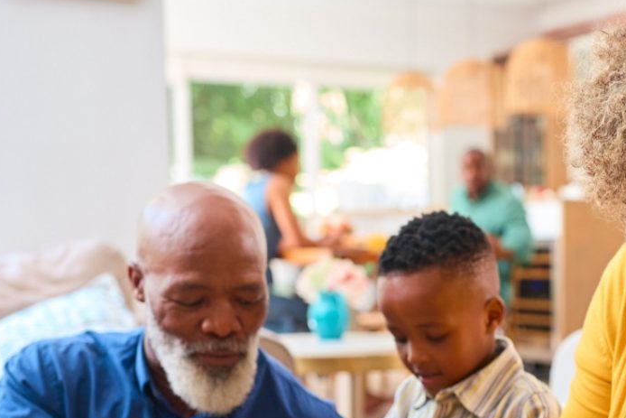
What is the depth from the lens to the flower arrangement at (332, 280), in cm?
489.8
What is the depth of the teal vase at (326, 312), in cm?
471.5
